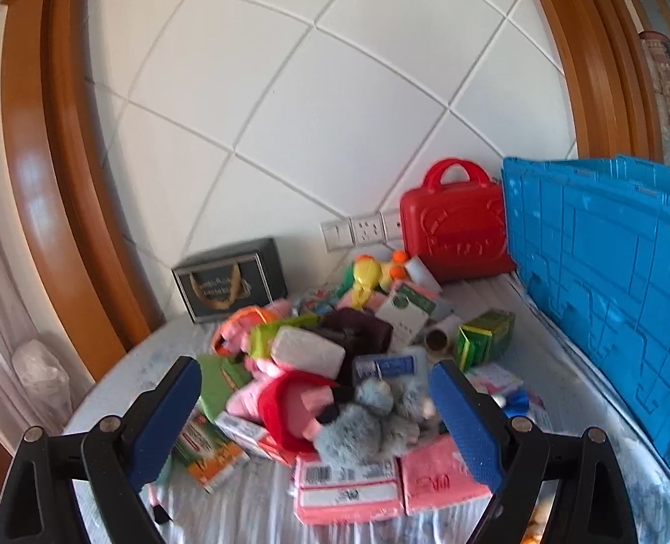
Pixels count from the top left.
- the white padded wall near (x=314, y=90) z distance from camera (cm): 68.7
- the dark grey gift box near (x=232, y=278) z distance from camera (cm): 75.3
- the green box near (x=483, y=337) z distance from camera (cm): 38.7
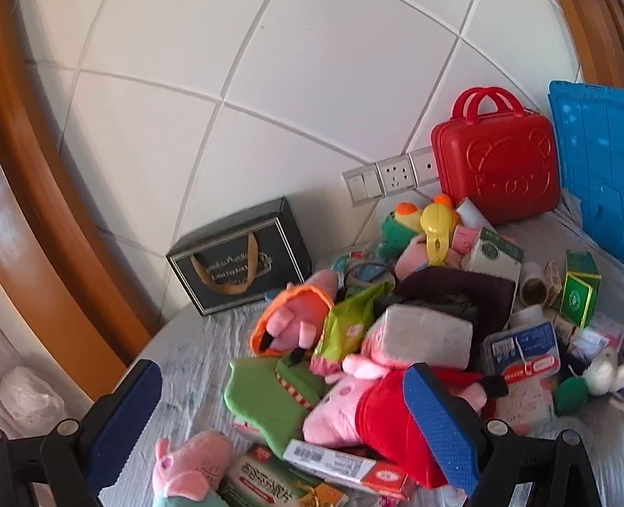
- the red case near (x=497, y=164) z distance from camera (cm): 51.7
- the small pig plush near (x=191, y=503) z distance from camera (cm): 21.0
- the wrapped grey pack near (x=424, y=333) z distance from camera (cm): 24.9
